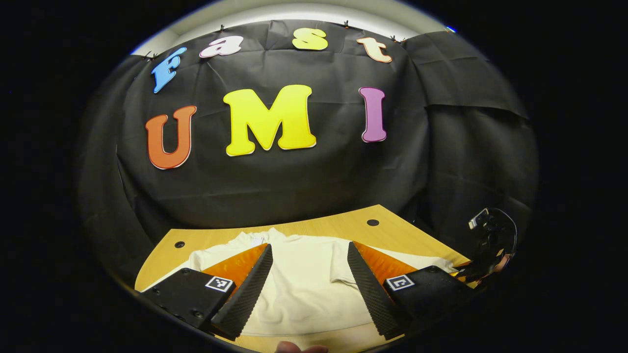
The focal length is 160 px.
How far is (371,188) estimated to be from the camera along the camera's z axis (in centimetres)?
68.4

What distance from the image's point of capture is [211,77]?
39.1 cm

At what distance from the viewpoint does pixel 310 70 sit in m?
0.50

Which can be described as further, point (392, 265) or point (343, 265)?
point (343, 265)

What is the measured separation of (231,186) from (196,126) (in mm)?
305

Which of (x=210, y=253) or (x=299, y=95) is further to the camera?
(x=299, y=95)

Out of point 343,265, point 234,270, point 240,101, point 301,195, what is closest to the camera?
point 234,270

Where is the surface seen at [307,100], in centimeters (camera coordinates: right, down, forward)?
(-1.8, -34.4, 53.2)

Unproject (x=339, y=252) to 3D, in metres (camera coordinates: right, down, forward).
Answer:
(0.081, 0.254, 0.429)

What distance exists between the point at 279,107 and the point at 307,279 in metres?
0.62

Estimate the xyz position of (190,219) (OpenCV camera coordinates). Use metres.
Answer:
(-0.540, 0.202, 0.517)

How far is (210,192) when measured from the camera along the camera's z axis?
52.3 centimetres

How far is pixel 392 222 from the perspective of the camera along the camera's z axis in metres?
0.56

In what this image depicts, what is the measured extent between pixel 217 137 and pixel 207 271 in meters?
0.56

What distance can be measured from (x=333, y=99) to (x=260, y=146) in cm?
36.3

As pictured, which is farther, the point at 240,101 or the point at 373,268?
the point at 240,101

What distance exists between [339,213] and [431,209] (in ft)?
1.73

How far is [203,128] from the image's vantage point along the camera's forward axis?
455 millimetres

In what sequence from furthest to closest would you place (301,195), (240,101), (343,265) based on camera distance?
(301,195) → (240,101) → (343,265)

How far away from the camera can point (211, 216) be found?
546 mm

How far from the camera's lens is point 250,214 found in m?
0.60

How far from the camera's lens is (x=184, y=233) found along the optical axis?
495 millimetres

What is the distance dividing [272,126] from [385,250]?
2.013ft
